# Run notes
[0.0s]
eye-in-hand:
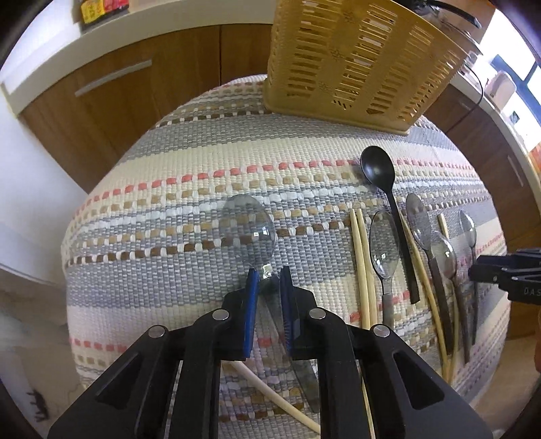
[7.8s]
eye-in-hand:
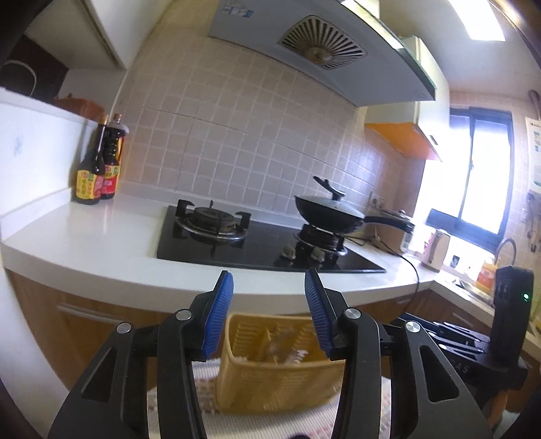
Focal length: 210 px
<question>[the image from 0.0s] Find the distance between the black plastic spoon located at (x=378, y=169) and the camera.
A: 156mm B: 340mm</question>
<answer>A</answer>
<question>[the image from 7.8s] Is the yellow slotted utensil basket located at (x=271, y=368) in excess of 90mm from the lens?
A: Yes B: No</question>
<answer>A</answer>
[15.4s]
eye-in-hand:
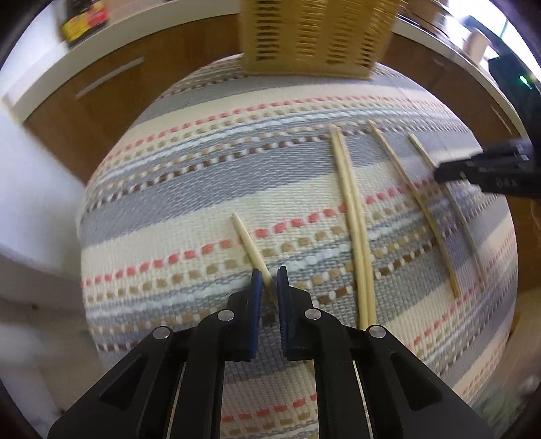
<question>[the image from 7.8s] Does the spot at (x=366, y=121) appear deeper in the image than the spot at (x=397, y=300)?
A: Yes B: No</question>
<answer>A</answer>
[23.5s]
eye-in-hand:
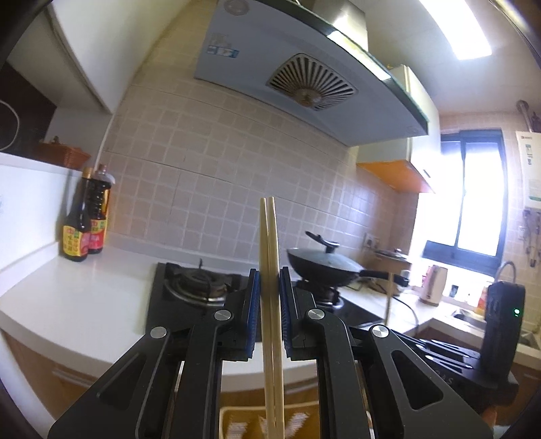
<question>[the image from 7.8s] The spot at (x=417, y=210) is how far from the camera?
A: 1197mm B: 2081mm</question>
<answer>A</answer>
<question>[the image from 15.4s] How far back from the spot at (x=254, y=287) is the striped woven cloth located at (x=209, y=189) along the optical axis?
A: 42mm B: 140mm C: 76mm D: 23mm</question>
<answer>A</answer>
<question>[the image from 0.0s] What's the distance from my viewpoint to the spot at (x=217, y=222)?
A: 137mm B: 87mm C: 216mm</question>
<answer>A</answer>
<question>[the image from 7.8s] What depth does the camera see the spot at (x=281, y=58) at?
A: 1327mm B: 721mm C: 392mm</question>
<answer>B</answer>
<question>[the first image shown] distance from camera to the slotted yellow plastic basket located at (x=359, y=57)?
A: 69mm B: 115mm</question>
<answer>B</answer>
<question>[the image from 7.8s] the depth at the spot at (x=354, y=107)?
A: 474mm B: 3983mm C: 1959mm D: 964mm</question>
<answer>D</answer>
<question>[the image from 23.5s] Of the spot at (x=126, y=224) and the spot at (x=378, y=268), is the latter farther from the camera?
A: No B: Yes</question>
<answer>B</answer>
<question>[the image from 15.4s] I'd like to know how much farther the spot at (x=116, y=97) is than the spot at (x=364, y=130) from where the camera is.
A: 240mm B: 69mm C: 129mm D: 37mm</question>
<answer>B</answer>
